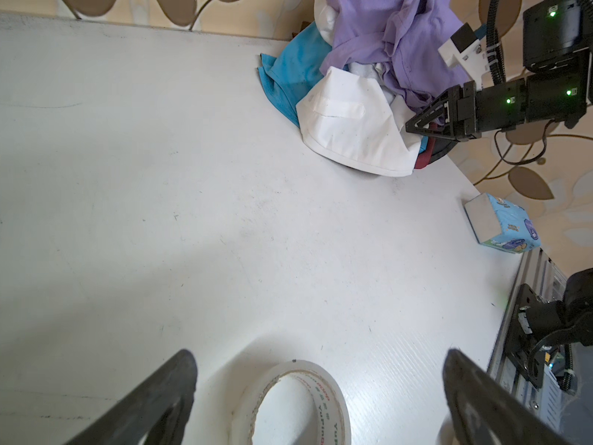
What offset, measured in the gripper's frame, separates the fingertips from the tape roll in cm? Round it. Number only. Positive means right and down and forward.

[1, 15, 6]

